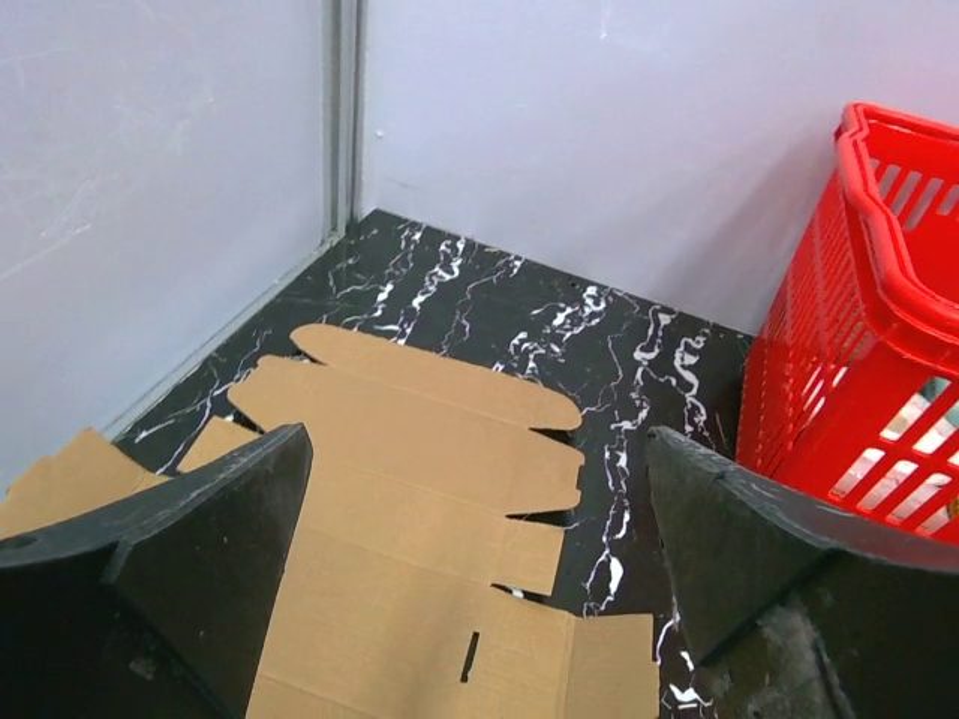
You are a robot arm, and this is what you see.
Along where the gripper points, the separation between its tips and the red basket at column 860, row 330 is 4 in.
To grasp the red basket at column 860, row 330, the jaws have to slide right.
